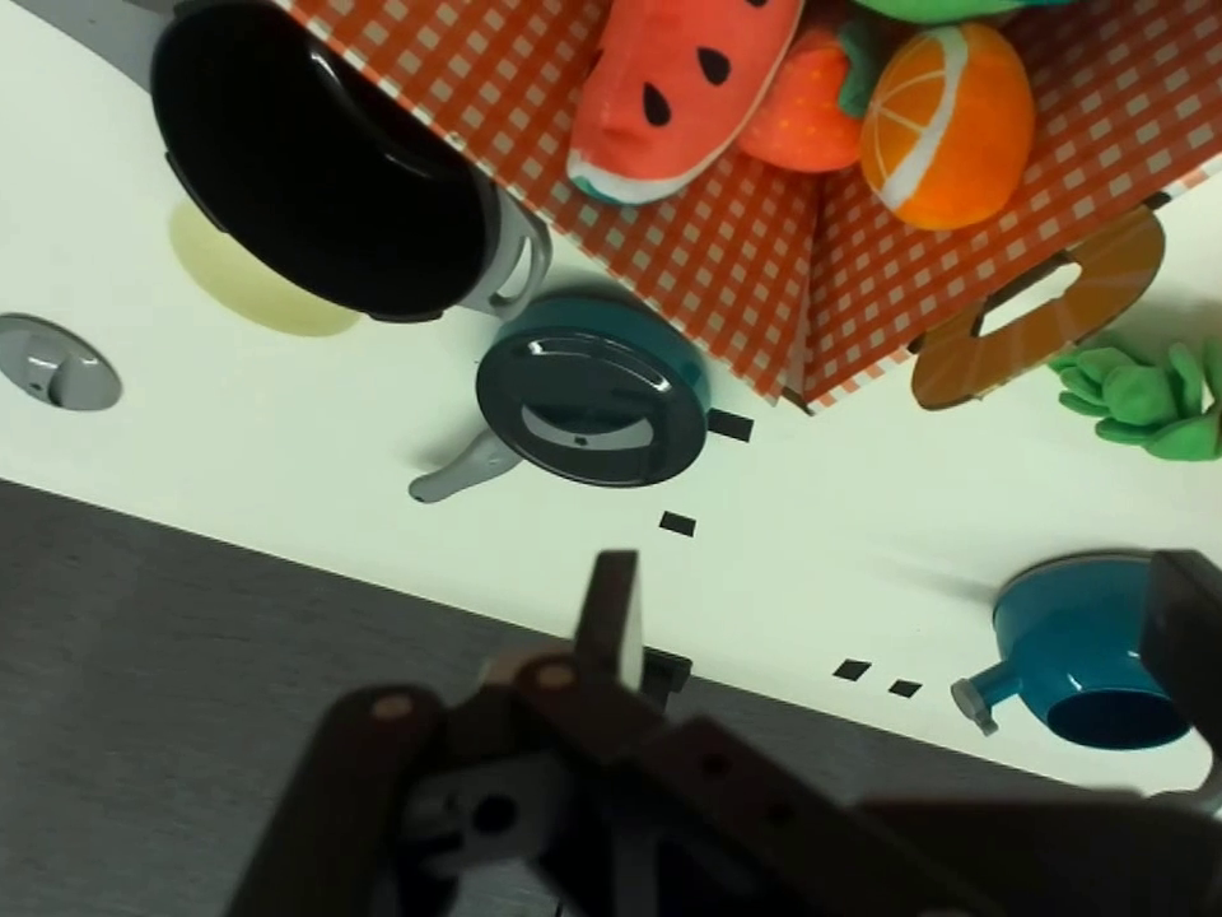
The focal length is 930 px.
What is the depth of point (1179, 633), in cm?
15.0
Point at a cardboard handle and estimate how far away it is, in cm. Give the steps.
Pixel: (971, 361)
Edge pixels: (913, 389), (1164, 241)
Apparent span = sqrt((1164 - 913)**2 + (389 - 241)**2) = 291 px
Actual span ~ 7.6 cm
Depth = focal length * actual span / apparent span = 930 * 7.6 / 291 = 24.3 cm
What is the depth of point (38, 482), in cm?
64.8
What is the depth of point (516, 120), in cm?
27.9
